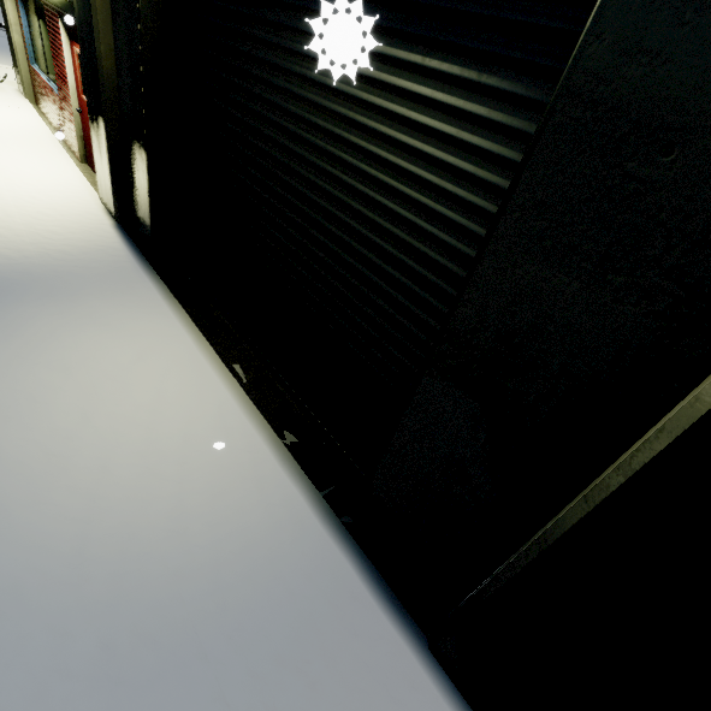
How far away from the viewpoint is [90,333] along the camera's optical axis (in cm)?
416

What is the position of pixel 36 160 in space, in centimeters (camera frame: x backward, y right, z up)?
(-731, -618, 379)

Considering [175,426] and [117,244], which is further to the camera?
[117,244]

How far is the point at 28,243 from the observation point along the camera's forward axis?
16.9ft

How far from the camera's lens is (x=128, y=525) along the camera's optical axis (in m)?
2.81

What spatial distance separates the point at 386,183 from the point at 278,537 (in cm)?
278

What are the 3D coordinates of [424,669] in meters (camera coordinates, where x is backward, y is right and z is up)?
(-2.63, 0.46, -2.11)

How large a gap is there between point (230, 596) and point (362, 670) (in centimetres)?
99

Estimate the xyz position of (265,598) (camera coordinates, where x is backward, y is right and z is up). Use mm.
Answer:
(-2692, -630, -1689)

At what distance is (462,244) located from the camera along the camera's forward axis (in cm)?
237

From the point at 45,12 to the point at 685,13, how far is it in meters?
10.7

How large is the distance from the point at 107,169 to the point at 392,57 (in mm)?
5400

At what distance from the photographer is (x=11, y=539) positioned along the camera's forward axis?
255 cm

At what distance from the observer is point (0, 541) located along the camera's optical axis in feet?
8.29

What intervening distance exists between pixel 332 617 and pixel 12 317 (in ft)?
14.3

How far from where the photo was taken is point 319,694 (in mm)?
2379

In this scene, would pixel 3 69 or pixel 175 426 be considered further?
pixel 3 69

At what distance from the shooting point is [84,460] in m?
3.08

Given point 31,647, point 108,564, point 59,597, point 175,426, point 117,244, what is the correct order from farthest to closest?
point 117,244
point 175,426
point 108,564
point 59,597
point 31,647

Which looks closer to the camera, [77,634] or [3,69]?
[77,634]

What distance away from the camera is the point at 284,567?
2.88 meters

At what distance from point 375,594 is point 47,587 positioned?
2.18m

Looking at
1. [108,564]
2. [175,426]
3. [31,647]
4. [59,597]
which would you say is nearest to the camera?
[31,647]
